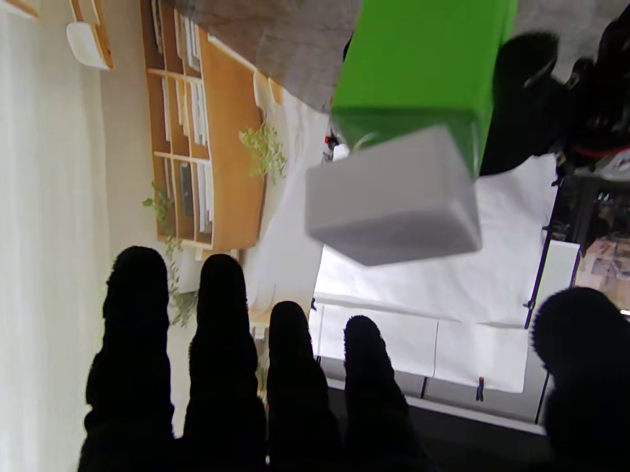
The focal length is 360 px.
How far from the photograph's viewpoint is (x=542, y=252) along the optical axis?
168.0 centimetres

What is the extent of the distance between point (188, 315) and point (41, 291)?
206 millimetres

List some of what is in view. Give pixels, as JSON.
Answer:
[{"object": "white box", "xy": [391, 197]}]

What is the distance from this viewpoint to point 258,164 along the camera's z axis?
686 mm

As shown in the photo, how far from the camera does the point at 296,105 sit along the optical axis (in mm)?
876

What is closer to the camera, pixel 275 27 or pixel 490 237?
pixel 275 27

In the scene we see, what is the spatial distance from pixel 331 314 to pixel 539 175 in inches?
46.77

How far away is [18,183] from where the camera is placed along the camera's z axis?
324 millimetres

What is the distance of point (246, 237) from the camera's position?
0.65 m

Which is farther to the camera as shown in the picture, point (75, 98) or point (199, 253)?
point (199, 253)

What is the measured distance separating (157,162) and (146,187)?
41 millimetres

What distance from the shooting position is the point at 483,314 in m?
1.75

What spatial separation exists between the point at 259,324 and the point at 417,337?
1.23 meters

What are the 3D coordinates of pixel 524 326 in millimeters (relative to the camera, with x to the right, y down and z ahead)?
(1000, 431, 1711)

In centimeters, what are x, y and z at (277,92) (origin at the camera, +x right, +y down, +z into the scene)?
(-8.4, -31.9, 79.4)

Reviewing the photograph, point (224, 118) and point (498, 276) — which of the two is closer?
point (224, 118)

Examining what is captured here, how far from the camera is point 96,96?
0.40 meters

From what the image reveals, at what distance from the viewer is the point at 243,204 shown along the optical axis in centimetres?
63.4
